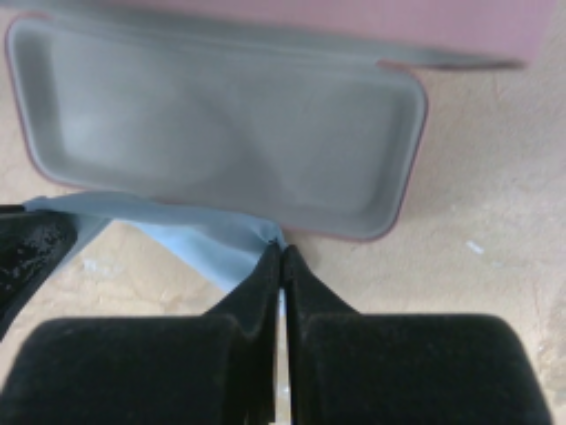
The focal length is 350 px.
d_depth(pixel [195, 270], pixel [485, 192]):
37 millimetres
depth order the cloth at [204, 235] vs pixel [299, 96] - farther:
the cloth at [204, 235]
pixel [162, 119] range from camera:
150 millimetres
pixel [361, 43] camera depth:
128 millimetres
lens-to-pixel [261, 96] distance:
140 millimetres
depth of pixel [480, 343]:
33 millimetres
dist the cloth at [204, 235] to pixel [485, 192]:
126 millimetres
